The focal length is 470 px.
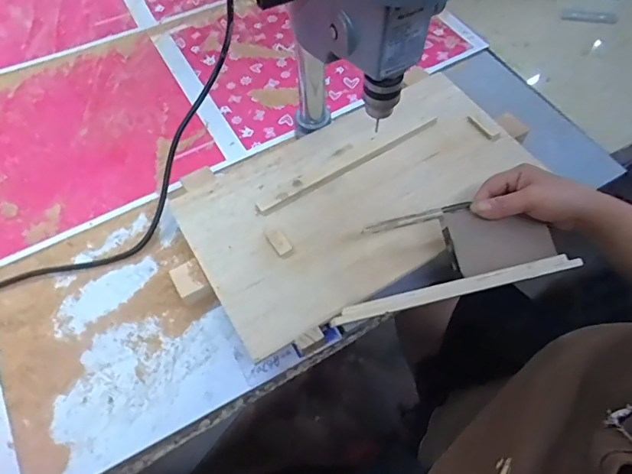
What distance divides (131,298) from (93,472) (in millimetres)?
166

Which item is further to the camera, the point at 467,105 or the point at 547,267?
the point at 467,105

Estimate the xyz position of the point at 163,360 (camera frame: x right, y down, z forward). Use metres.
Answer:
(-0.152, 0.123, 0.468)

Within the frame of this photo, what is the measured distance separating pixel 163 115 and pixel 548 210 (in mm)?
482

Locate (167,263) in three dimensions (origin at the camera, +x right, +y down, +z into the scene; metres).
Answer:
(-0.164, 0.029, 0.521)

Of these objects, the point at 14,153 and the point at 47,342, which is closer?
the point at 47,342

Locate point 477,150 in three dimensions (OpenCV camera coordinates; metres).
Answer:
(0.191, -0.103, 0.557)

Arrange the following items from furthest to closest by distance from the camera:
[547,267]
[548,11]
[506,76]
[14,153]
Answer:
[548,11], [506,76], [14,153], [547,267]

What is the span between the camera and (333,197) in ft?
1.73

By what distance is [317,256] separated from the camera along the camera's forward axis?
0.49 meters

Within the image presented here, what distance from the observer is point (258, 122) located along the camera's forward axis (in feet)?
2.05

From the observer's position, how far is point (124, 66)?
26.40 inches

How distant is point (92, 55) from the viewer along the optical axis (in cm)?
68.1

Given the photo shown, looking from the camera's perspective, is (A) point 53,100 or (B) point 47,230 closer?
(B) point 47,230

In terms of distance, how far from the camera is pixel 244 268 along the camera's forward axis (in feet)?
1.58

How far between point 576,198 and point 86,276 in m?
0.51

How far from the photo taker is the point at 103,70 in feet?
2.17

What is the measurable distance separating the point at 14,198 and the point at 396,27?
491 mm

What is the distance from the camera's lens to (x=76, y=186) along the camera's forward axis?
0.57m

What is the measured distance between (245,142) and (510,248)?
34.6 cm

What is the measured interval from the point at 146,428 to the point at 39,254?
0.775 feet

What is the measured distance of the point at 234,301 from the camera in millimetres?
465

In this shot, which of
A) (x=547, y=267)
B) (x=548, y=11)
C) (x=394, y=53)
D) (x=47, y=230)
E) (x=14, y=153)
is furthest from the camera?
(x=548, y=11)
